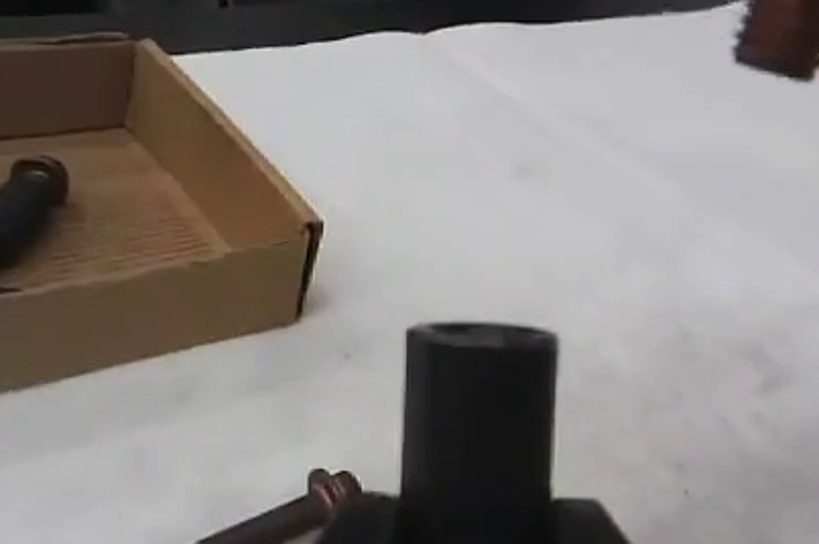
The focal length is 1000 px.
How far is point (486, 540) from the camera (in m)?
0.11
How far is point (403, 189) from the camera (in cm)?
45.0
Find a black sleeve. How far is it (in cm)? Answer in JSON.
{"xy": [478, 417], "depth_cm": 11.1}
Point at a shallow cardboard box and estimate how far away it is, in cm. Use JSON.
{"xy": [218, 295], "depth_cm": 32.4}
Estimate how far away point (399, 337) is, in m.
0.36
